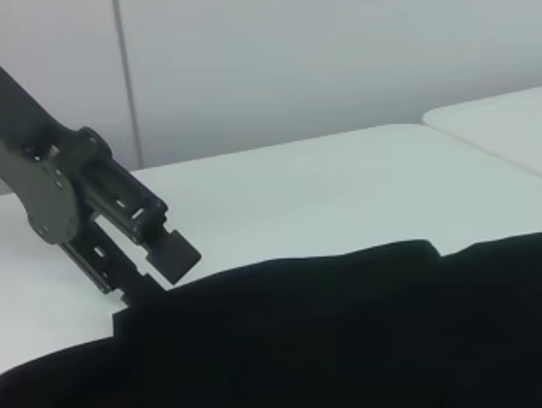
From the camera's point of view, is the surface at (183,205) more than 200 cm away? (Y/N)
N.
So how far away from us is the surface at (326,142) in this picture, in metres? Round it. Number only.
0.78
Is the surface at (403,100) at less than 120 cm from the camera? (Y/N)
Y.
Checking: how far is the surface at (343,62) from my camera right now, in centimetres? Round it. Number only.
82
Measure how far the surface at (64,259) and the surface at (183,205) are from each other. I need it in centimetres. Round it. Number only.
9
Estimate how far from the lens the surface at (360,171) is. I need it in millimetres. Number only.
709
